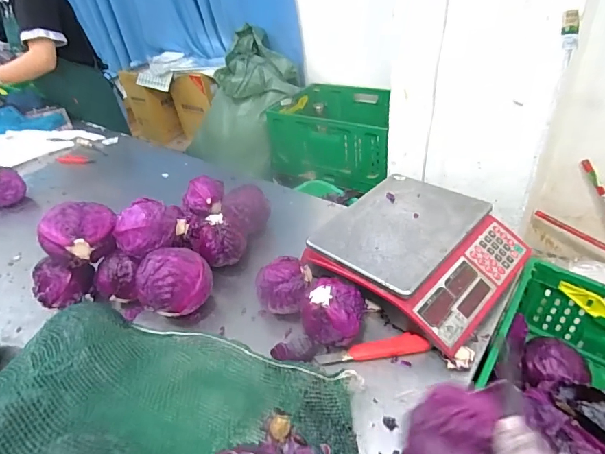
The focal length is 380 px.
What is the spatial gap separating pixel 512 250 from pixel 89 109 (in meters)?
1.81

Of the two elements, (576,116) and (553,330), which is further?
(576,116)

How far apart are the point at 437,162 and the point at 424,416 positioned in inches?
39.53

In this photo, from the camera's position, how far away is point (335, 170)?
5.239ft

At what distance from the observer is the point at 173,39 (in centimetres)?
227.7

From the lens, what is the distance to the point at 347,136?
1499 millimetres

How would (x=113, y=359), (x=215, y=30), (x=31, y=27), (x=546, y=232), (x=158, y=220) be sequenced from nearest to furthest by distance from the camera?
(x=113, y=359)
(x=158, y=220)
(x=31, y=27)
(x=546, y=232)
(x=215, y=30)

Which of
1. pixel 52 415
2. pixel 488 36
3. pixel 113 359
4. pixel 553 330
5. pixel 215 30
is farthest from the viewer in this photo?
pixel 215 30

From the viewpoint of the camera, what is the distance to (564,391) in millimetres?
662

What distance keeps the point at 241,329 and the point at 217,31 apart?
73.20 inches

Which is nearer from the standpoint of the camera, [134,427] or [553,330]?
[134,427]

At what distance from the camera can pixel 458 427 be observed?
40.3 centimetres

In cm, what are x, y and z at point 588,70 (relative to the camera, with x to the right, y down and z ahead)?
(107.5, -58.8, 143.4)

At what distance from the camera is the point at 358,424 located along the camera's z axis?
0.54m

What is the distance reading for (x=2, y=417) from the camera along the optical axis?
46.1 centimetres

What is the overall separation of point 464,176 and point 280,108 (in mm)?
893

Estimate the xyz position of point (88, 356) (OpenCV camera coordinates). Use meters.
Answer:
(-0.305, 0.185, 0.545)

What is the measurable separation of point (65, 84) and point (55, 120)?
0.523ft

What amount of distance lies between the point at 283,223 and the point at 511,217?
0.78 metres

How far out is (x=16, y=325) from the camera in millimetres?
765

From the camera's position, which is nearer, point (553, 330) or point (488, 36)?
point (553, 330)

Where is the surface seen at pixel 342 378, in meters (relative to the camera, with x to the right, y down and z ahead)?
(0.058, 0.218, 0.548)

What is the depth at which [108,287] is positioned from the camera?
718 millimetres
